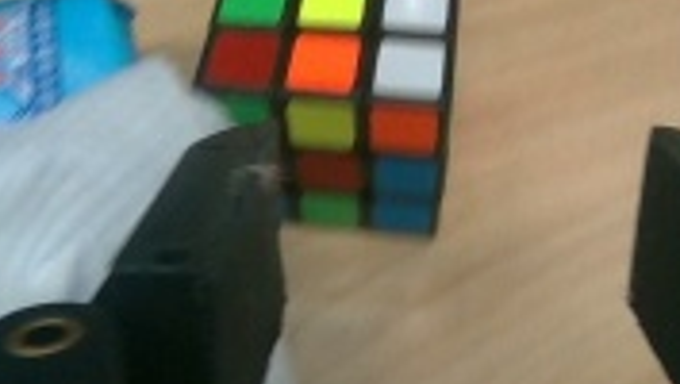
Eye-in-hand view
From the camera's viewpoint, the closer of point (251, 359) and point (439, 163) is point (251, 359).
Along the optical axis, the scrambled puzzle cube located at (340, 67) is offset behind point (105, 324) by 11 centimetres.
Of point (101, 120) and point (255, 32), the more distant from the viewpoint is point (255, 32).
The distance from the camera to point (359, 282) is 22 centimetres.
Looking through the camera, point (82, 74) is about 17 centimetres away.
